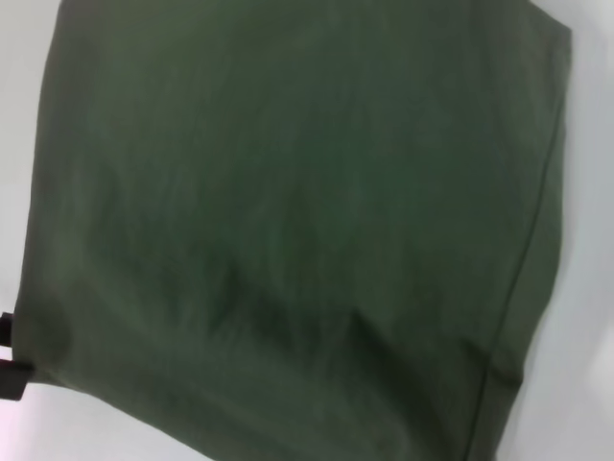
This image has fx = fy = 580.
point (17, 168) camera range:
372 mm
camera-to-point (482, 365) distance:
229 mm
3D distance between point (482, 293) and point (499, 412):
46 mm
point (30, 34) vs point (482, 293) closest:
point (482, 293)
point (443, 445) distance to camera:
228 mm
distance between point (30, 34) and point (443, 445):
352 mm
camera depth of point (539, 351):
223 mm
